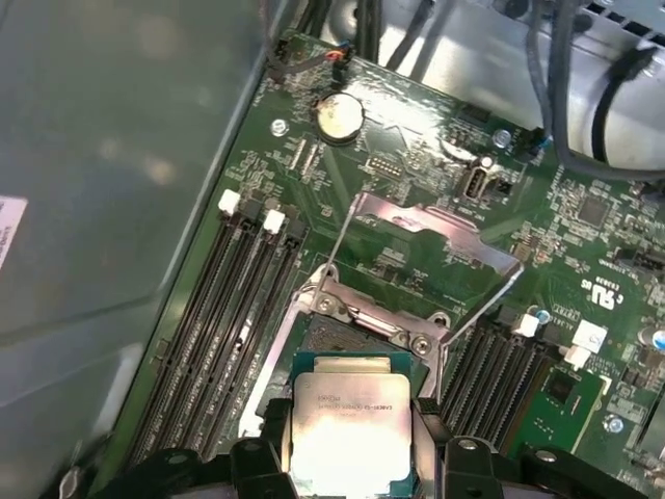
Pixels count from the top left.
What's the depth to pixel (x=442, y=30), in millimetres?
About 200 millimetres from the camera.
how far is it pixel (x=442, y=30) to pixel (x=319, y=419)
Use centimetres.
18.7 centimetres or so.
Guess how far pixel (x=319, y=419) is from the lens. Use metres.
0.149 metres from the camera.
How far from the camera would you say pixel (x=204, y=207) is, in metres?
0.188 metres from the camera.
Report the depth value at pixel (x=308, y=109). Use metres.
It's 0.188 metres away.
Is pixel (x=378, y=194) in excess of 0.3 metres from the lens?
No
